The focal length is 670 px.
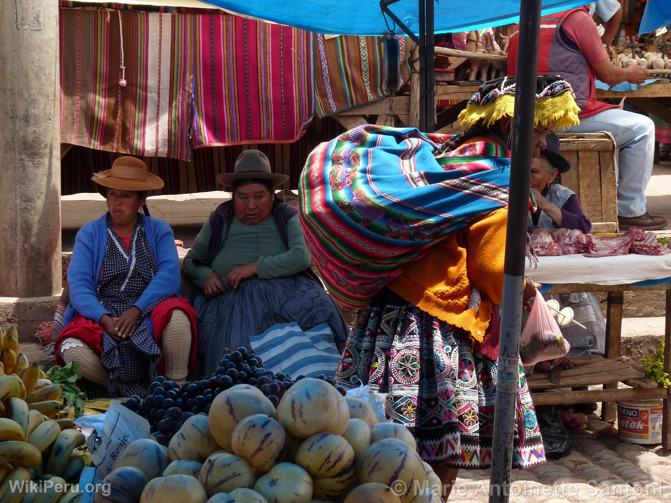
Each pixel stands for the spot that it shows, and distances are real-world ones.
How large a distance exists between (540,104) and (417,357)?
1.00 metres

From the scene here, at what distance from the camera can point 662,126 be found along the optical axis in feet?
29.7

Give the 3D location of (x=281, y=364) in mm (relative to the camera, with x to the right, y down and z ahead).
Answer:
(-288, 600, 3564)

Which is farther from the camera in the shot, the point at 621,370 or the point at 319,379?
the point at 621,370

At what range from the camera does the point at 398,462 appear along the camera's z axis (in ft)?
3.88

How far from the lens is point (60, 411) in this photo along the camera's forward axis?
176cm

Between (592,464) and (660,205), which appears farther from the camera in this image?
(660,205)

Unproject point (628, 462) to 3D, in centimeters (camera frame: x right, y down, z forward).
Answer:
(157, 113, 360)

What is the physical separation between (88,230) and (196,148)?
2116 mm

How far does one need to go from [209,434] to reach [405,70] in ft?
15.0

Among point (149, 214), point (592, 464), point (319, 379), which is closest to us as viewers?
point (319, 379)

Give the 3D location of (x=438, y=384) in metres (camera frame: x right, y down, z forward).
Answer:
(0.36, 0.47, 2.37)

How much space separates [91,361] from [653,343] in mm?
3594

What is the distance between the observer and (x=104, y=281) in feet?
12.5

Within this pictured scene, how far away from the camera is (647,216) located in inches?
224

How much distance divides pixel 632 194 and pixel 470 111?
3683 mm

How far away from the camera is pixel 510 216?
61.7 inches

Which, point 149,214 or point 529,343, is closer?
point 529,343

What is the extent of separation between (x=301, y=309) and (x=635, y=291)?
2.57 m

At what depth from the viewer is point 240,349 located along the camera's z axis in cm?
182

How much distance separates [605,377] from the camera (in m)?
3.72

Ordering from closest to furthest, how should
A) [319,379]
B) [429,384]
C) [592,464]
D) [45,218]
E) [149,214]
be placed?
[319,379] < [429,384] < [592,464] < [45,218] < [149,214]

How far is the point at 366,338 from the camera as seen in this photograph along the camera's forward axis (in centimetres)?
252
